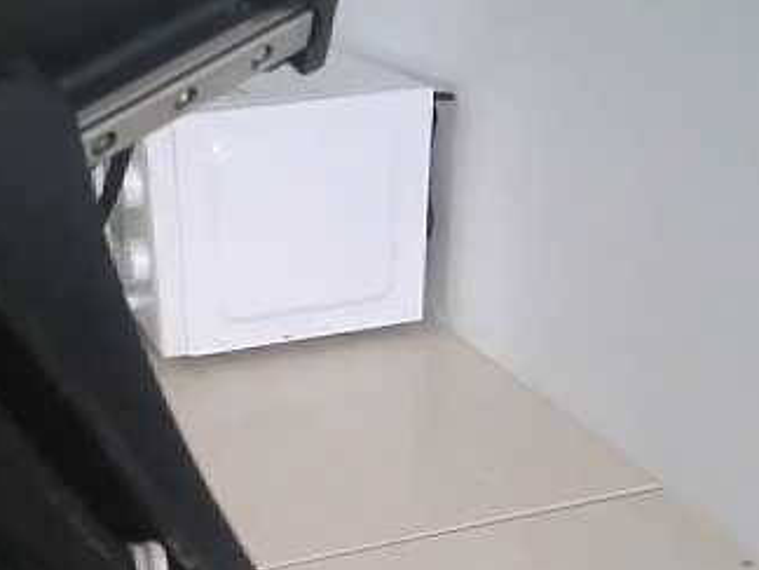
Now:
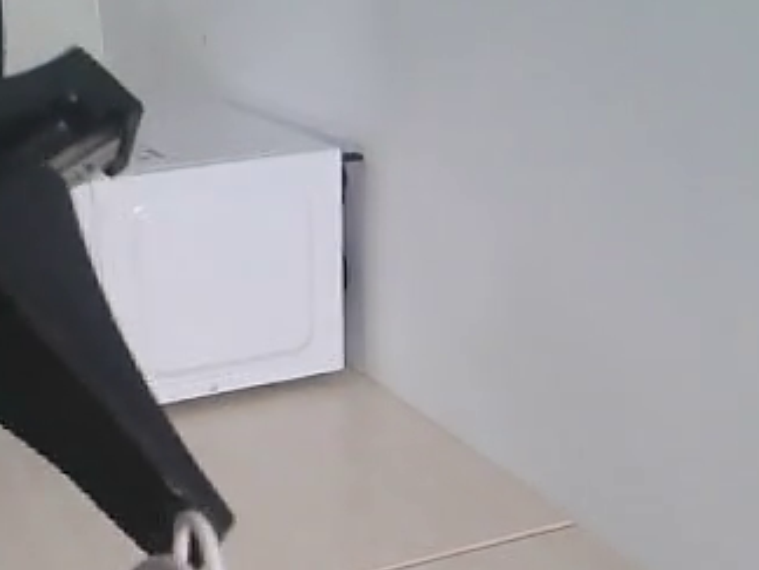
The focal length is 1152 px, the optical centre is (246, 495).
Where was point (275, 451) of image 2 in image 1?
[348, 402]
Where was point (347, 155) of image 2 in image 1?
[439, 95]
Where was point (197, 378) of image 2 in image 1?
[271, 325]
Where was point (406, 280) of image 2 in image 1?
[493, 228]
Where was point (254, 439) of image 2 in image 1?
[327, 389]
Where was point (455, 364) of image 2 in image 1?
[541, 317]
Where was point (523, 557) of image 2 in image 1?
[605, 520]
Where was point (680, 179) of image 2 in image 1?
out of view
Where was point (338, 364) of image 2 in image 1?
[417, 315]
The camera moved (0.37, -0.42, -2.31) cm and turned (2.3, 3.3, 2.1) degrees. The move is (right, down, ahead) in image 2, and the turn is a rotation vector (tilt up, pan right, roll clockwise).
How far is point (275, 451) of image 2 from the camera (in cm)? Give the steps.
Same point in image 1: (348, 402)
Lens distortion: small
With the camera's turn undone = (348, 402) rotated by (-2.3, -3.3, -2.1) degrees = (279, 446)
Shift in y = 446 - 451 = -5 px, too small to triangulate
Depth by eye: about 111.1 cm
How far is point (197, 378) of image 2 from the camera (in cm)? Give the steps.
Same point in image 1: (271, 325)
Lens distortion: small
With the camera's turn undone = (271, 325) rotated by (-2.3, -3.3, -2.1) degrees = (199, 372)
Shift in y = 372 - 378 = -6 px, too small to triangulate
Depth by eye: about 120.7 cm
